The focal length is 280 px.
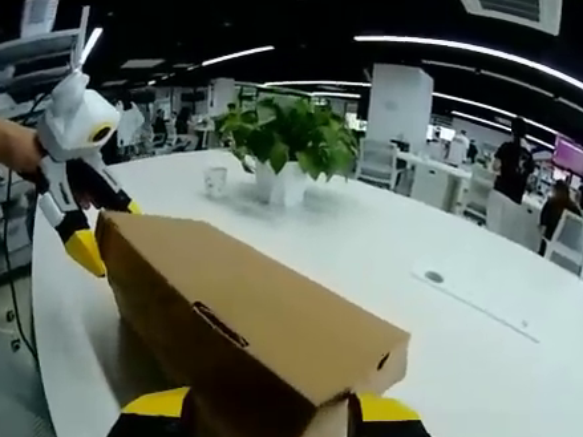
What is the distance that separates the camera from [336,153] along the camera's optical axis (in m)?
0.696

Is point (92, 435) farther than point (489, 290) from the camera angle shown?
No

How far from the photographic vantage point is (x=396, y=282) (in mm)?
454

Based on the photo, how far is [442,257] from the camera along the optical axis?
1.891 ft

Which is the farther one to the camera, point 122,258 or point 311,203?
point 311,203

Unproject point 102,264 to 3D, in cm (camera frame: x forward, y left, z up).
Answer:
(20.3, 16.4, -3.5)

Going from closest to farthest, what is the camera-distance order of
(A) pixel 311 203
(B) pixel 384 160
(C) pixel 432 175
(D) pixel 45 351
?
(D) pixel 45 351, (A) pixel 311 203, (C) pixel 432 175, (B) pixel 384 160

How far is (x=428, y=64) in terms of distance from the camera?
4.442m

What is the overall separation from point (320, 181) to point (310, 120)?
48.7cm

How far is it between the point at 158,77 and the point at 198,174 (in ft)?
19.570

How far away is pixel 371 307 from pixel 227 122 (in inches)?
21.98

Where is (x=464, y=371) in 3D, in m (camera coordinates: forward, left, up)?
(0.265, -0.224, -0.179)

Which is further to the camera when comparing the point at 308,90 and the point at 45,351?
the point at 308,90

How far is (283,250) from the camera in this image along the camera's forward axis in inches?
20.57

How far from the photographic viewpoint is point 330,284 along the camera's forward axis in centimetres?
42.9

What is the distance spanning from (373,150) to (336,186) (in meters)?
2.435

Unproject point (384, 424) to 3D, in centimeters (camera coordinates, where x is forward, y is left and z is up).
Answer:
(6.9, -3.2, -6.5)

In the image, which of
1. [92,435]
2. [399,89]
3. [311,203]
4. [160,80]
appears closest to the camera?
[92,435]

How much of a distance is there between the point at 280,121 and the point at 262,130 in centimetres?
5.2

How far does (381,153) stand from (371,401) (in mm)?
3397

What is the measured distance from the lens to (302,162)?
65.0cm

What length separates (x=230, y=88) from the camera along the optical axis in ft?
19.701

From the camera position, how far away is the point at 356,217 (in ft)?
2.490
